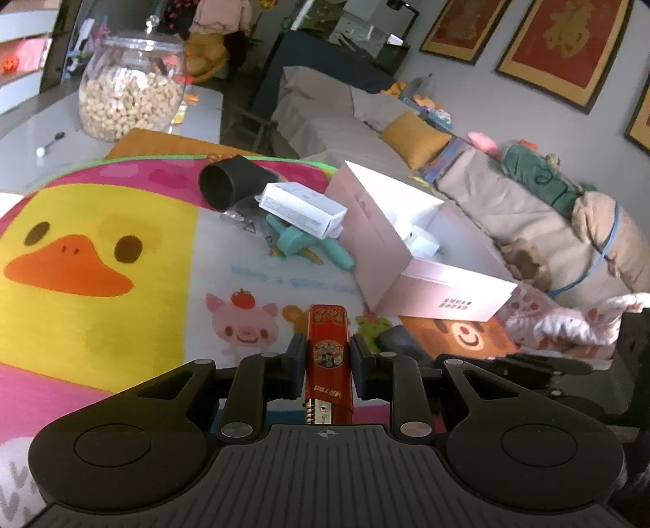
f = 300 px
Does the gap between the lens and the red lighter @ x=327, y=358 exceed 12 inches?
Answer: No.
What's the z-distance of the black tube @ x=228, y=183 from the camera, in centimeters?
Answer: ~27.3 centimeters.
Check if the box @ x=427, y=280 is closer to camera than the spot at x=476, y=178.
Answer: Yes.
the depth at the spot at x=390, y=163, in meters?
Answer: ~1.269 meters.
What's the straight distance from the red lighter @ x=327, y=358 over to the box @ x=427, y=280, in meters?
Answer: ~0.164 meters.
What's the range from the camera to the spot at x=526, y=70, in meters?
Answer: ~1.129 meters.
